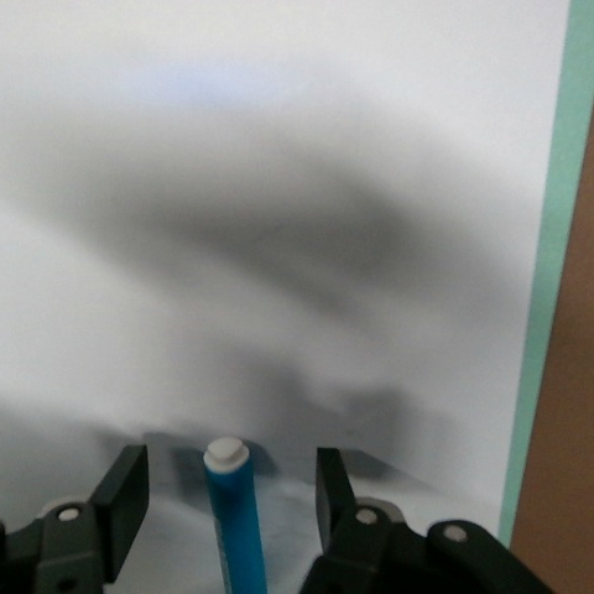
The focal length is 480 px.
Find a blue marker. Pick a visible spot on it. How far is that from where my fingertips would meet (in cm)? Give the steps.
Where the fingertips would meet: at (235, 473), depth: about 16.4 cm
Blue marker: at (236, 520), depth: about 15.4 cm
Ahead = object depth - fingertip depth = 15.4 - 16.4 = -1.0 cm
Right of the fingertips: about 0.1 cm
Down from the fingertips: about 1.2 cm
Distance = sqrt(ahead^2 + right^2 + down^2) = sqrt((-1.0)^2 + 0.1^2 + 1.2^2) = 1.6 cm
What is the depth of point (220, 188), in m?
0.14
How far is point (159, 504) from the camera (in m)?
0.17
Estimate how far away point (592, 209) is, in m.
0.14
